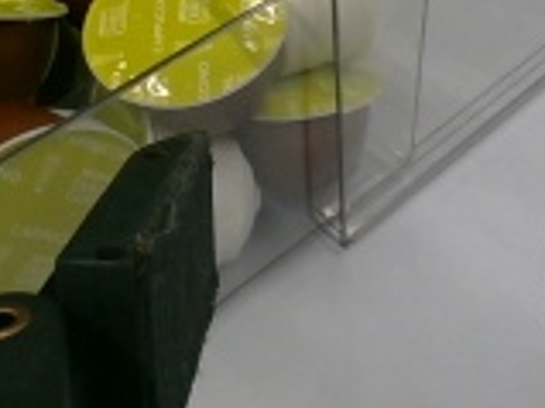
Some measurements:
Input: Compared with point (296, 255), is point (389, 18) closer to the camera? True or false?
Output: True
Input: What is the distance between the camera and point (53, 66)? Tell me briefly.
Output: Close to 206 millimetres.
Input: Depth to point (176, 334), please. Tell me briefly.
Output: About 84 millimetres from the camera.
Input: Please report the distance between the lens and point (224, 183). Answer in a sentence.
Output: That's 204 millimetres.
